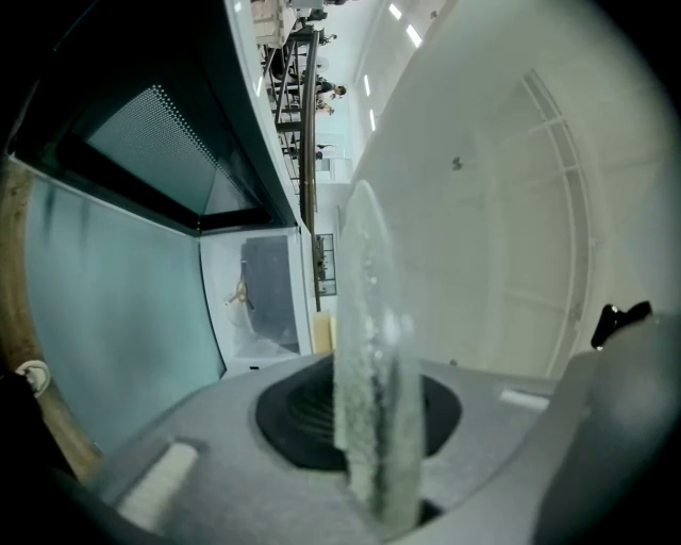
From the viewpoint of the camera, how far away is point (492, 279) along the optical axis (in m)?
2.118

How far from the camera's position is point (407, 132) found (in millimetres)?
2328

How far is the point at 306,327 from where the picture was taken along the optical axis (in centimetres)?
35.2

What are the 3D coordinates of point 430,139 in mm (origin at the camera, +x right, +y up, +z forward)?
(1553, 2411, 2322)

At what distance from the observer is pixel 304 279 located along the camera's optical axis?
1.128ft

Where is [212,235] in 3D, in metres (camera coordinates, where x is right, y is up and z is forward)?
(-0.306, 0.076, 0.299)

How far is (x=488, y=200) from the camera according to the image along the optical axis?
1.983 meters

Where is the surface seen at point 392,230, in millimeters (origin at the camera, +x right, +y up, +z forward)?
(1454, 1246, 5019)

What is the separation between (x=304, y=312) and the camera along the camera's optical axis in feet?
1.145

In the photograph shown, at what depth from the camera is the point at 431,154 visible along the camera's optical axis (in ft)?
8.527

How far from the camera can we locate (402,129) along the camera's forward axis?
229.7 centimetres

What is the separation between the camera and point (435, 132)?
84.48 inches
